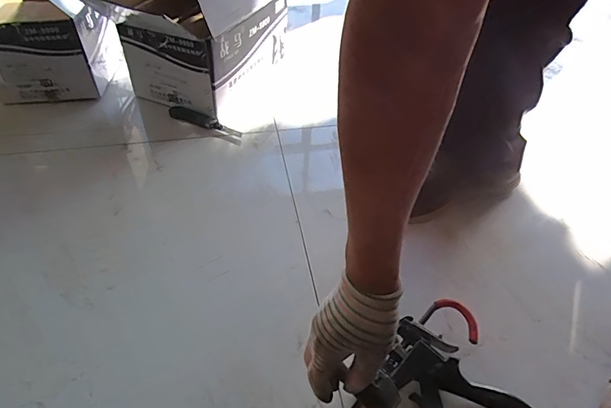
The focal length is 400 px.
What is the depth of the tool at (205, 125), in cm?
93.5
